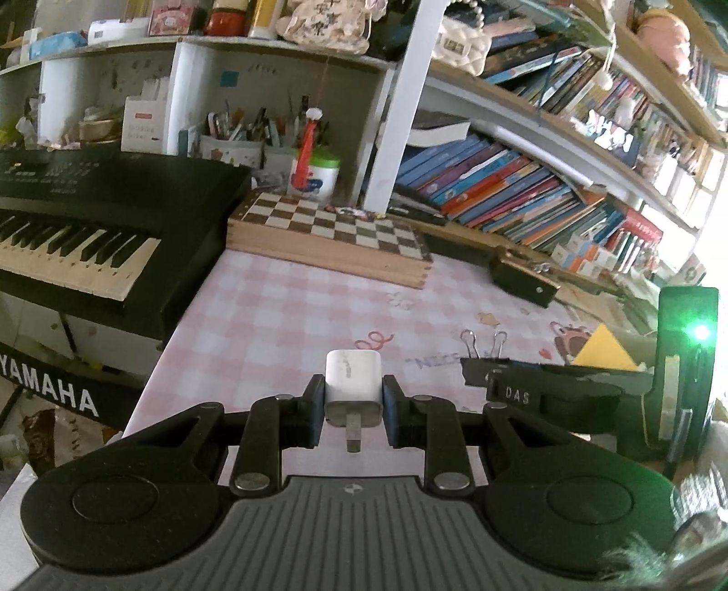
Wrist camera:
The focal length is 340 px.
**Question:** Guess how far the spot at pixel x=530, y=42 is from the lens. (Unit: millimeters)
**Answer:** Its depth is about 440 millimeters.

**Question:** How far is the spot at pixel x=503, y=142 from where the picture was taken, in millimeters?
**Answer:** Estimated at 574 millimeters.

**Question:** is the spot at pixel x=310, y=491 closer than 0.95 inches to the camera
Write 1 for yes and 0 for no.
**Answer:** 0

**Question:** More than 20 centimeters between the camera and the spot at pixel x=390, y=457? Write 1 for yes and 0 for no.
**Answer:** 1

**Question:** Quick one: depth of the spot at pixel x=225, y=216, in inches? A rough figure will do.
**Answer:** The depth is 18 inches.

